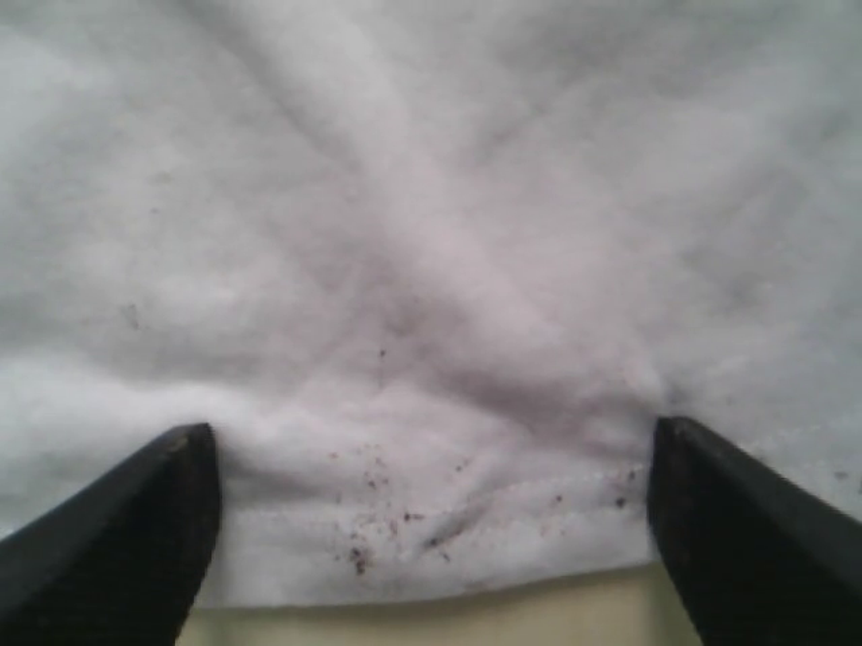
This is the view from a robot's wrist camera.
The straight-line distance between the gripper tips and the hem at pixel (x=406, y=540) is 14 mm.
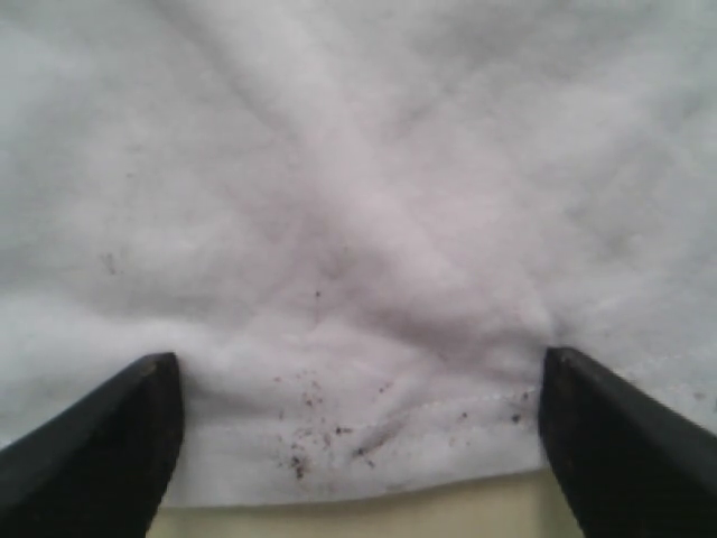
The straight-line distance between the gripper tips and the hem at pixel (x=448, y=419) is 20 mm.
